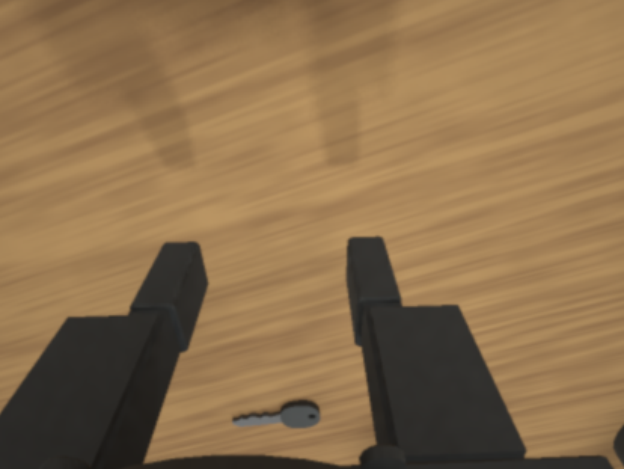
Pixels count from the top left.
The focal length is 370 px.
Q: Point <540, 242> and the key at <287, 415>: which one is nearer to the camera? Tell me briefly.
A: For point <540, 242> versus the key at <287, 415>, closer to the camera is point <540, 242>.
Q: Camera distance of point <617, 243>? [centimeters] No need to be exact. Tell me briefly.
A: Looking through the camera, point <617, 243> is about 13 cm away.
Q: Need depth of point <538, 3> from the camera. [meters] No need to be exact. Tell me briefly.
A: In camera coordinates, point <538, 3> has a depth of 0.09 m.
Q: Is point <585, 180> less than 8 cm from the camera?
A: nope
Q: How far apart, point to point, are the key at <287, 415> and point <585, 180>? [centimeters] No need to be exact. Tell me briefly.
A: Point <585, 180> lies at a distance from the key at <287, 415> of about 16 cm.
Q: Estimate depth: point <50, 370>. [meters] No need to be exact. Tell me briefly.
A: Point <50, 370> appears at a camera distance of 0.07 m.
